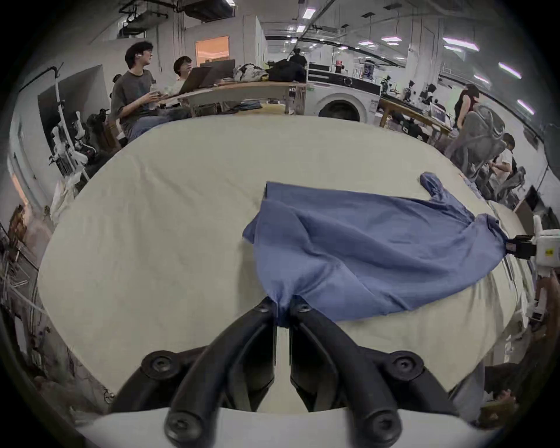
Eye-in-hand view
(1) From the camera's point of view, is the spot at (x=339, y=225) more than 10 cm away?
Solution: yes
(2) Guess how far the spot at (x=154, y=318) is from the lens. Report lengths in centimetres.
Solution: 16 cm
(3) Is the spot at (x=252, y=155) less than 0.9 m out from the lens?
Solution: yes
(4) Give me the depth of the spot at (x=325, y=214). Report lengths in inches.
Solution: 10 in
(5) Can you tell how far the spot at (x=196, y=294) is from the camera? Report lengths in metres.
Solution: 0.19 m
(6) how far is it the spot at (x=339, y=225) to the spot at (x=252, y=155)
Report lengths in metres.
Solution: 0.31 m
